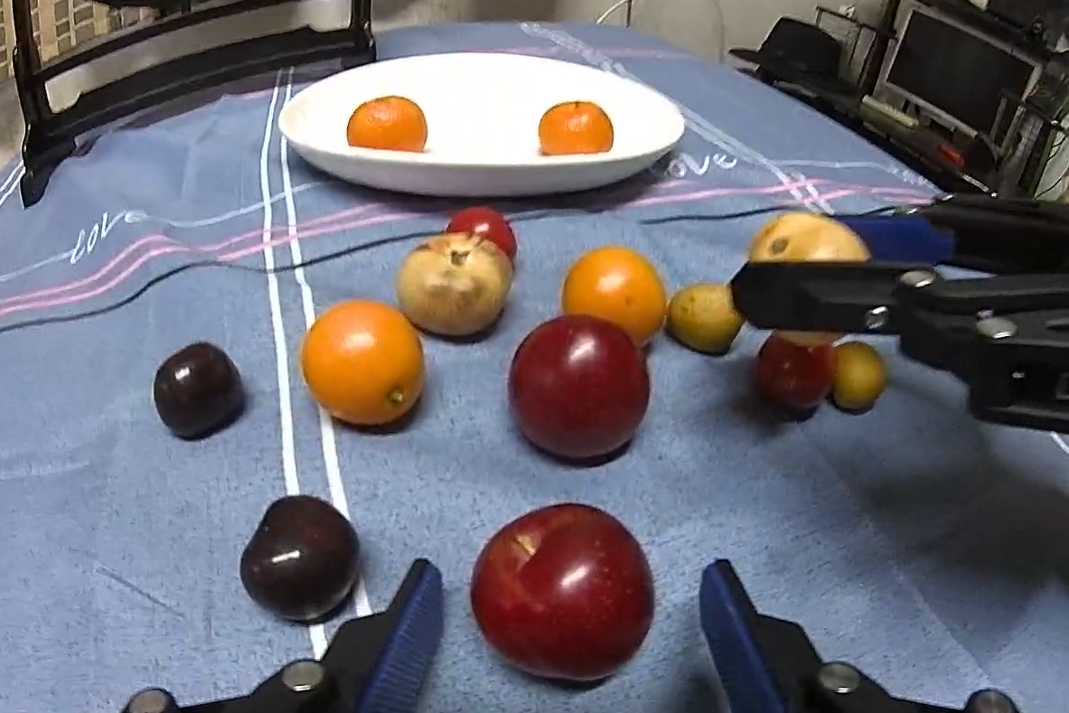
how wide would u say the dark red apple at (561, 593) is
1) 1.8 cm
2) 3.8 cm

2

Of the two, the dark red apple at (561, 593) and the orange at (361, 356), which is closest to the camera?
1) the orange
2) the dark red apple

2

